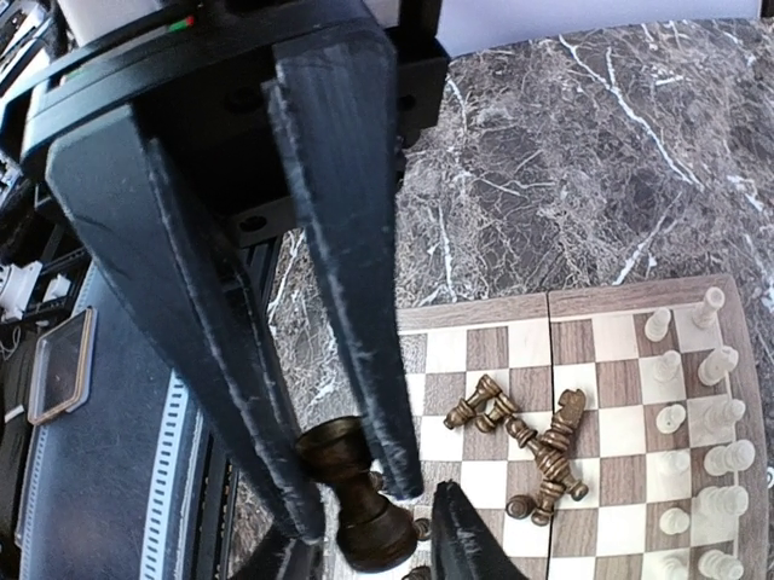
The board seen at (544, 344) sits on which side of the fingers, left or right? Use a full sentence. The board seen at (544, 344) lies to the gripper's right.
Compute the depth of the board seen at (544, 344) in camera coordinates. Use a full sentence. Measured from the camera, the board seen at (544, 344) is 26 cm away.
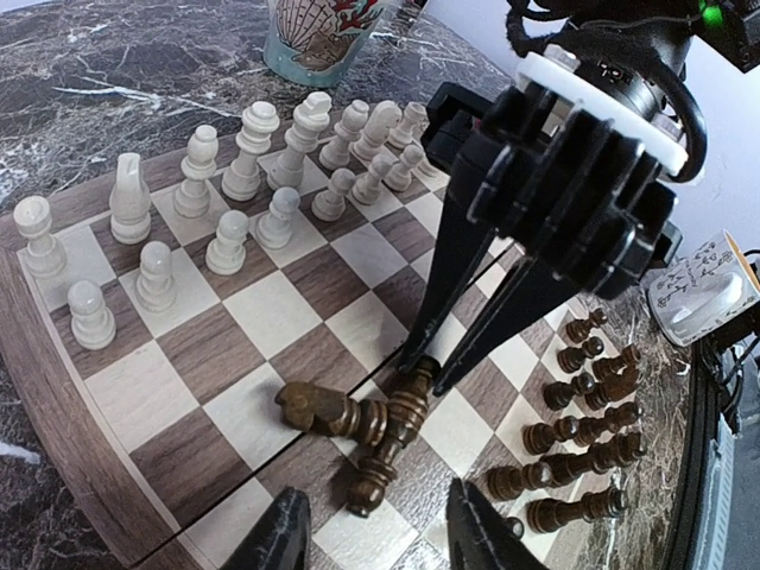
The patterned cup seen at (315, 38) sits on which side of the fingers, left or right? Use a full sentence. The patterned cup seen at (315, 38) lies to the gripper's left.
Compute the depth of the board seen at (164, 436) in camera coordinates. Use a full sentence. Measured from the camera, the board is 12 cm away.
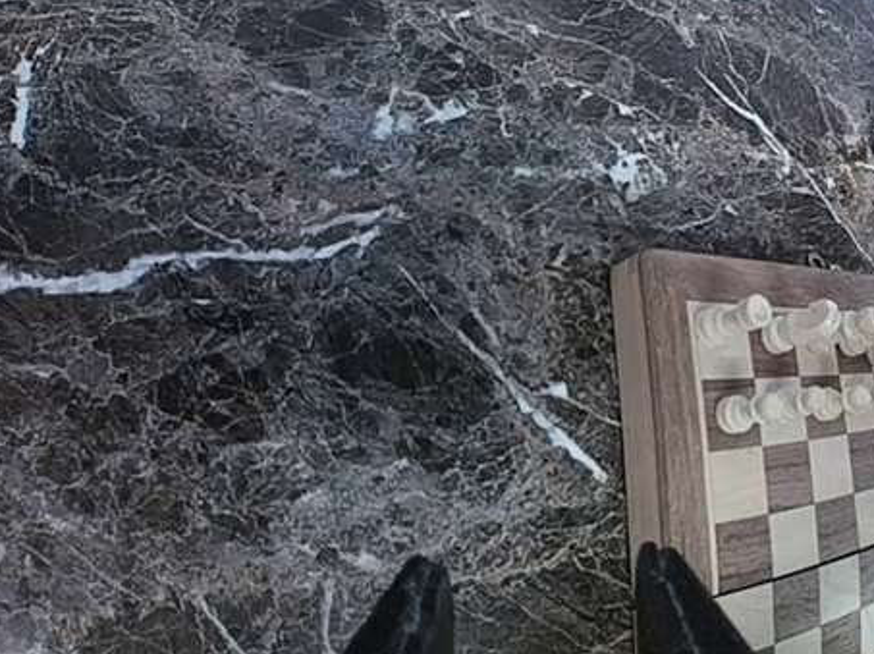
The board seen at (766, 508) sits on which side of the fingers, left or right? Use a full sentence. The board seen at (766, 508) lies to the gripper's right.
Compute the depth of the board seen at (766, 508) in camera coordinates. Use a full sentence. Measured from the camera, the board seen at (766, 508) is 25 cm away.
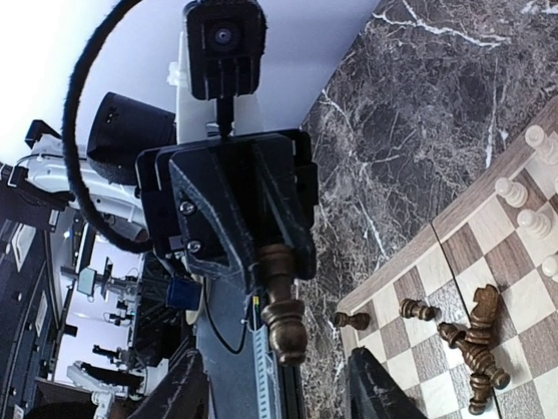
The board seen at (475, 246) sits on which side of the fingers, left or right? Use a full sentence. The board lies to the gripper's right.
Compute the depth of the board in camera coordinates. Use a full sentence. Measured from the camera, the board is 21 cm away.
